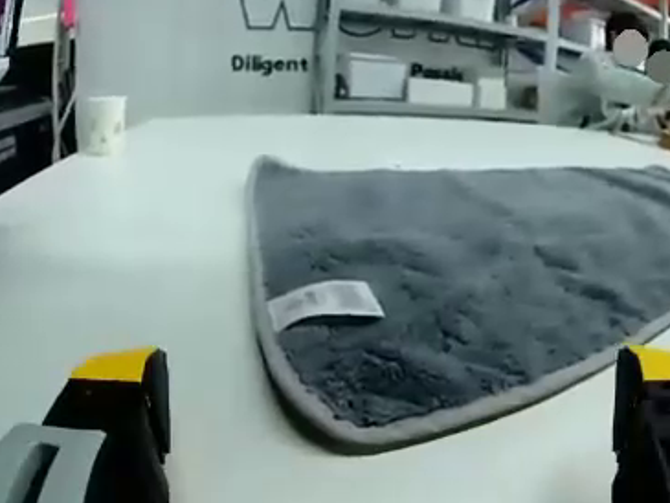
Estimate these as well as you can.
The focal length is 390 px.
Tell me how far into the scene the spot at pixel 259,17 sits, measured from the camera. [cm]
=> 223.4 cm.
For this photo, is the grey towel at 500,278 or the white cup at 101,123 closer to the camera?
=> The grey towel.
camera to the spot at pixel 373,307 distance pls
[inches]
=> 7.1 in.
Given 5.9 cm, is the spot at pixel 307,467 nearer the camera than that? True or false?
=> False.
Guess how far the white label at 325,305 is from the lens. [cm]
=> 18.1 cm.
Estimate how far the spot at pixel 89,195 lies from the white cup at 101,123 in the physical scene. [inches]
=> 8.3 in.
